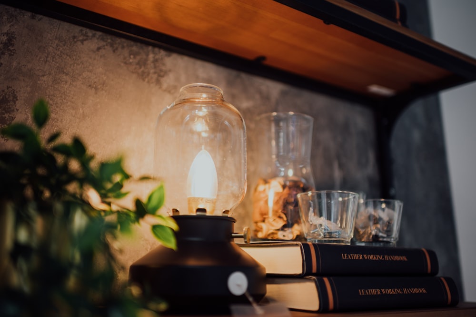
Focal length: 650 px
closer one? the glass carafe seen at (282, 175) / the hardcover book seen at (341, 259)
hardcover book
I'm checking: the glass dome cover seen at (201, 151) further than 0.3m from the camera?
Yes
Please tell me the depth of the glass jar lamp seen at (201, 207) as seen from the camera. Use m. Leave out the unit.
0.724
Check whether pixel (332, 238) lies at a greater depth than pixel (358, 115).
No
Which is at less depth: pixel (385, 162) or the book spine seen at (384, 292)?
book spine seen at (384, 292)
